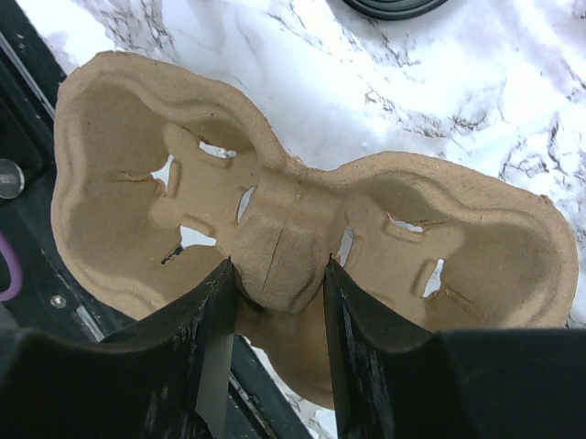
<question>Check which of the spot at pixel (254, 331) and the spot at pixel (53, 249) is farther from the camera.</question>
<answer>The spot at pixel (53, 249).</answer>
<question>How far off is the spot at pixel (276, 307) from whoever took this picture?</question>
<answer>Approximately 13.2 centimeters.</answer>
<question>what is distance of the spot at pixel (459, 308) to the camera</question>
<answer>Somewhere near 15.3 centimeters.</answer>
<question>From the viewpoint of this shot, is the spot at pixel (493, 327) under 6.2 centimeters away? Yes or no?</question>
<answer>No.</answer>
